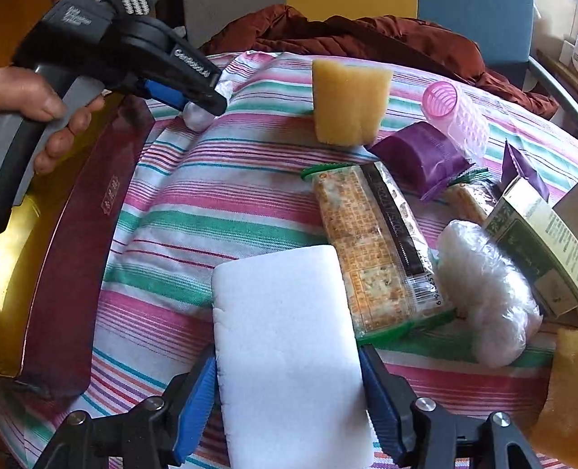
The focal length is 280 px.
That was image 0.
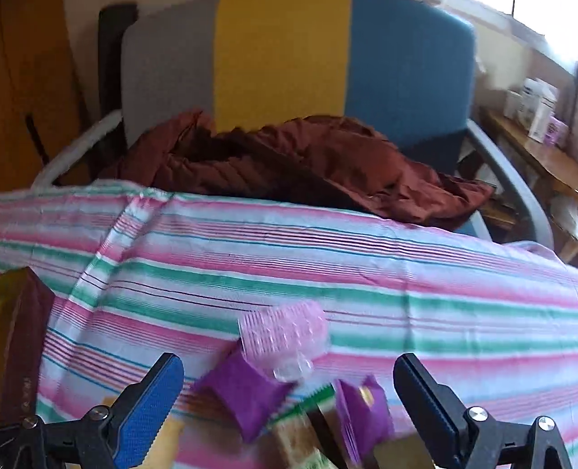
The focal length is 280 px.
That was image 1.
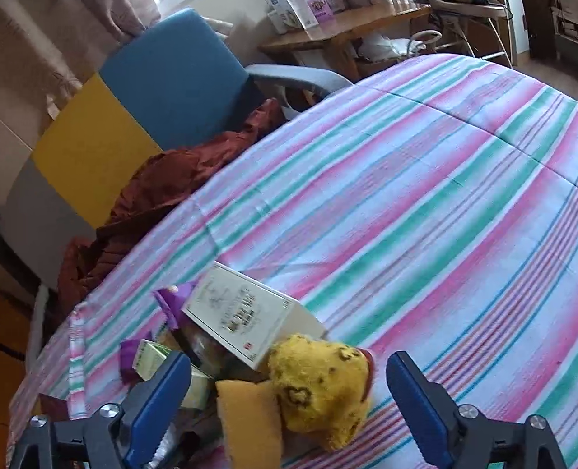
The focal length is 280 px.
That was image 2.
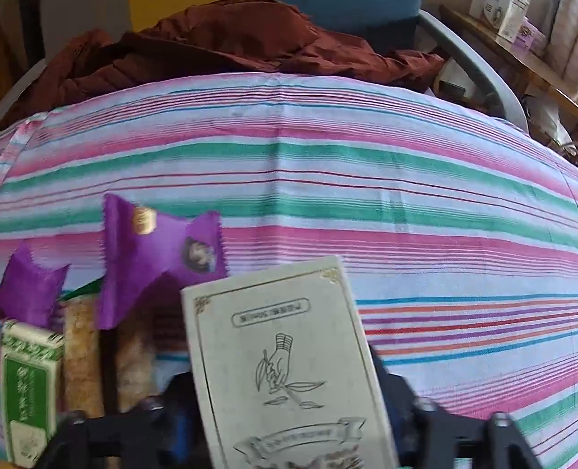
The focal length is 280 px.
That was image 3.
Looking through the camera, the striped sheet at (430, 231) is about 151 millimeters away.
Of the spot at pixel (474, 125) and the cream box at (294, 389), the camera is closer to the cream box at (294, 389).
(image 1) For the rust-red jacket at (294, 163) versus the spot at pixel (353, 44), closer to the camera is the rust-red jacket at (294, 163).
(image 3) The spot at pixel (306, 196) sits 159 millimeters from the camera.
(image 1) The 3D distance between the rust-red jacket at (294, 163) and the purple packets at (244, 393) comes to 330 millimeters.
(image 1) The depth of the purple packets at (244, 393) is 169 millimeters.
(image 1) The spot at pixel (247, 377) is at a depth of 177 millimeters.
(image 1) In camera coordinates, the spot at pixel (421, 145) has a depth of 729 millimeters.
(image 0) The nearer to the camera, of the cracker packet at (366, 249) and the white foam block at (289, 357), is the white foam block.
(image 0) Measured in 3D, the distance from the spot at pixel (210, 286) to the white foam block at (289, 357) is 68 millimeters.
